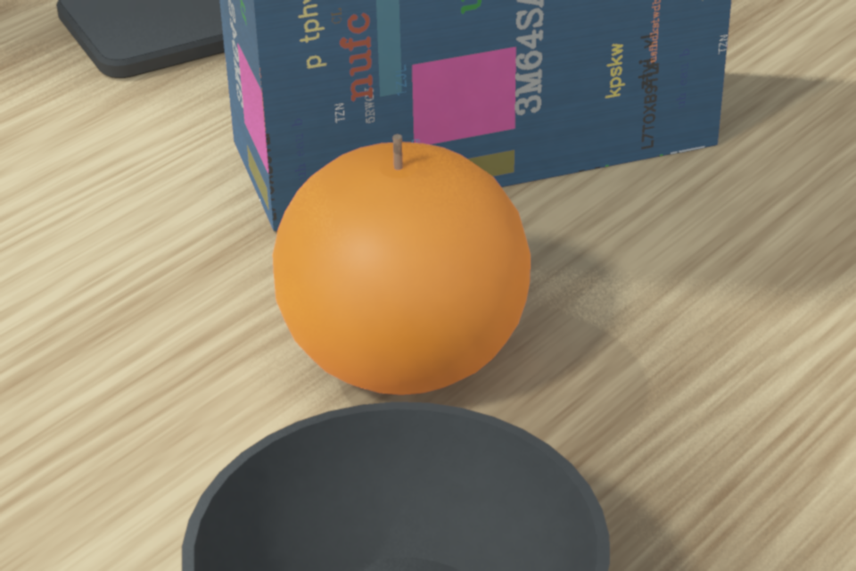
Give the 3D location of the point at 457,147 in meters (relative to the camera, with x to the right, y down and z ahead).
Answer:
(0.010, -0.047, 0.588)

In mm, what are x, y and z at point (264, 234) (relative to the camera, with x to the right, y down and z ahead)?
(-55, -17, 584)

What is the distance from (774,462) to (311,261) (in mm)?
142

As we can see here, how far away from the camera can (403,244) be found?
47.1 centimetres

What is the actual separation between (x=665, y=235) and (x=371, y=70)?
0.11m

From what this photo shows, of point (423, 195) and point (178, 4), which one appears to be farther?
point (178, 4)

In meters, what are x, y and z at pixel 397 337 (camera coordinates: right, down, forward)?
(-0.008, 0.014, 0.476)

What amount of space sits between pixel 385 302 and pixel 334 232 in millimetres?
25

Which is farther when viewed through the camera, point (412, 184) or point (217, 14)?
point (217, 14)

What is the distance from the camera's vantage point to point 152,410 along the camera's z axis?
0.51 metres

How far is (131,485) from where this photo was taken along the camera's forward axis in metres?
0.49

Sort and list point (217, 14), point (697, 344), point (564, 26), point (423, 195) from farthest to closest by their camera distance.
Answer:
point (217, 14) → point (564, 26) → point (697, 344) → point (423, 195)

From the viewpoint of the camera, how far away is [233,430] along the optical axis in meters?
0.50

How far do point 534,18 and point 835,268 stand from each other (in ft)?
0.42

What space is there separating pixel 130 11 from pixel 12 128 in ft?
0.27

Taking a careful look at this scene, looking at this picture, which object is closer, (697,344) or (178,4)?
(697,344)

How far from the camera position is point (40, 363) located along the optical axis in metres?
0.53

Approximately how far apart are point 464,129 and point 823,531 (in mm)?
192

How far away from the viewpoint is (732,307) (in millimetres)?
547

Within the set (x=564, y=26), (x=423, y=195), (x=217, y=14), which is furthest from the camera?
(x=217, y=14)

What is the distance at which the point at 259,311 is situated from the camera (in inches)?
21.64

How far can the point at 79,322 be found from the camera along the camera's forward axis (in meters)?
0.55

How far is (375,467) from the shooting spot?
459mm
